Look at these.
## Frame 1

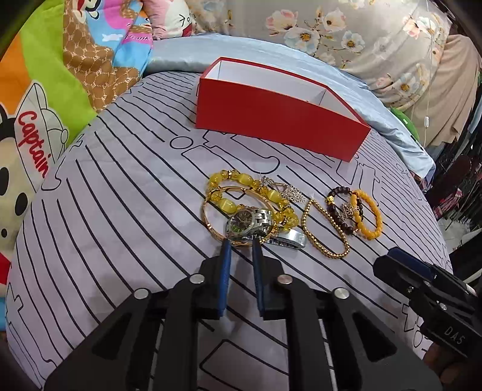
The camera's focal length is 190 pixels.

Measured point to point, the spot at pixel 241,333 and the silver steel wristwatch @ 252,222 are 78 millimetres apart.
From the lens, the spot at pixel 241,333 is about 94 millimetres away.
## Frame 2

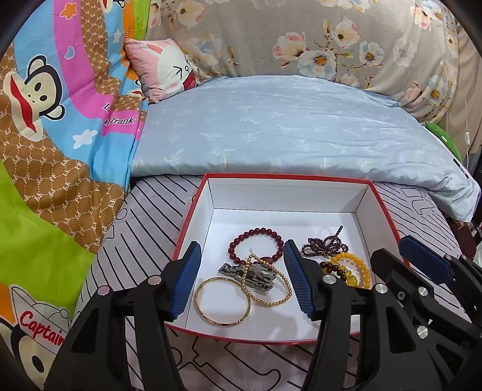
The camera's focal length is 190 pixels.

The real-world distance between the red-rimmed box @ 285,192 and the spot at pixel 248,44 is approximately 902 millimetres.
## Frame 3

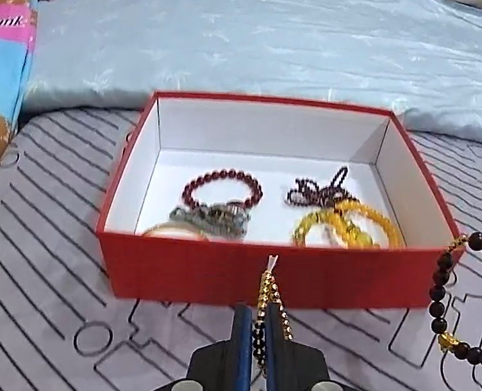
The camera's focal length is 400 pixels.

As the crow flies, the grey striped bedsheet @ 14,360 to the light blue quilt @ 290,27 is 621 millimetres.
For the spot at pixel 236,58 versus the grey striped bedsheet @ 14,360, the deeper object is the spot at pixel 236,58.
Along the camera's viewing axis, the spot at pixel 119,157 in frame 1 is 157 millimetres out.
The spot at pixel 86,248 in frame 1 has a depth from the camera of 99 millimetres.
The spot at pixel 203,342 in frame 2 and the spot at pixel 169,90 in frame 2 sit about 841 millimetres from each other.
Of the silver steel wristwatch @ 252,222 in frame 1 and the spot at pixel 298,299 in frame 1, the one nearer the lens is the spot at pixel 298,299 in frame 1.
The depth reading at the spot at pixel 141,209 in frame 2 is 275 millimetres.
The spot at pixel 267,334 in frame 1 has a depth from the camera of 96 millimetres.
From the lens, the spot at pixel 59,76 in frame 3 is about 427 millimetres away.
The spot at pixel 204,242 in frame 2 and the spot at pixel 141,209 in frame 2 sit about 132 millimetres from each other.
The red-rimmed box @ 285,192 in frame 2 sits 239 millimetres from the camera.
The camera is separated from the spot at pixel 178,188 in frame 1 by 153 millimetres.
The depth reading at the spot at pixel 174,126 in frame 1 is 207 millimetres.
